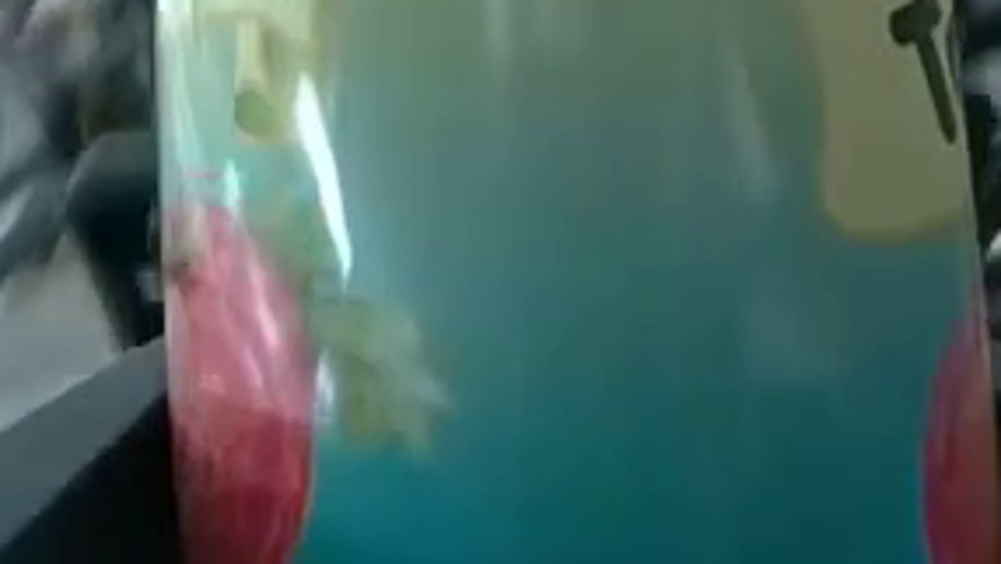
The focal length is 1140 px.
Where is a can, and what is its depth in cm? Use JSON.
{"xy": [561, 201], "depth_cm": 7.0}
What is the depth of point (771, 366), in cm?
7.1
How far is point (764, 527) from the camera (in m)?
0.070
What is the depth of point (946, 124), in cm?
8.1
